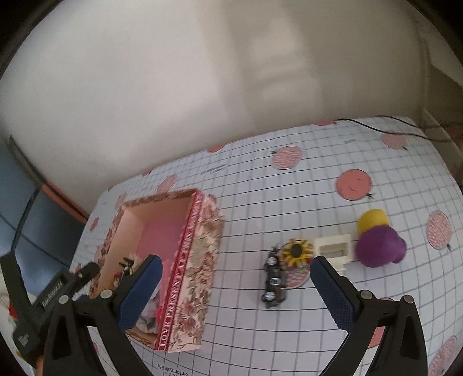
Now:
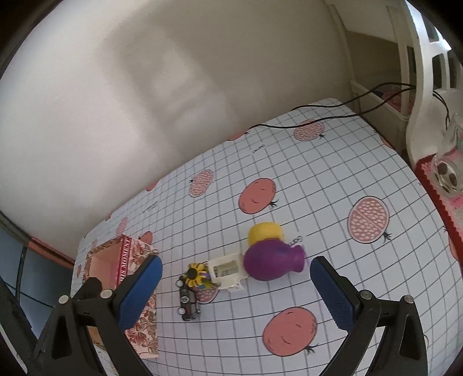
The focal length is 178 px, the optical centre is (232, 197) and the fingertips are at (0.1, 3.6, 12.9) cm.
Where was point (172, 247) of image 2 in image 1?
[248, 218]
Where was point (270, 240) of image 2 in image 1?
[386, 226]
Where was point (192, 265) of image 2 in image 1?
[295, 241]
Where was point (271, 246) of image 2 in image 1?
[389, 232]
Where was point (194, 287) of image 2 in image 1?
[293, 267]
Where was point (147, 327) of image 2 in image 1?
[198, 311]
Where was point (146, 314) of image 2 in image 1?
[202, 295]
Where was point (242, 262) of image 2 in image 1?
[353, 245]
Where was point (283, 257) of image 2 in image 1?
[392, 246]
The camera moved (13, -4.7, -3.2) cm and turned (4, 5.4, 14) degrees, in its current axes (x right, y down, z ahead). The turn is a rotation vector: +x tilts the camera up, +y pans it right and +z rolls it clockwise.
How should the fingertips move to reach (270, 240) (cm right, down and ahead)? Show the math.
Match in image 1: (386, 226)
Lens distortion: too large to triangulate
Depth by eye ≈ 19.6 cm
Right of the camera ≈ 4.4 cm
Down from the camera ≈ 5.0 cm
From the fingertips = (right, down, depth) - fingertips = (4.4, 5.0, 19.6) - (0.1, 3.6, 12.9) = (4.3, 1.4, 6.7) cm
Between the fingers? no
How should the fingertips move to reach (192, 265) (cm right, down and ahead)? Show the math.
Match in image 1: (295, 241)
Lens distortion: too large to triangulate
Depth by eye ≈ 23.8 cm
Right of the camera ≈ -5.8 cm
Down from the camera ≈ 9.8 cm
From the fingertips = (right, down, depth) - fingertips = (-5.8, 9.8, 23.8) - (0.1, 3.6, 12.9) = (-5.9, 6.2, 10.9) cm
Between the fingers? no
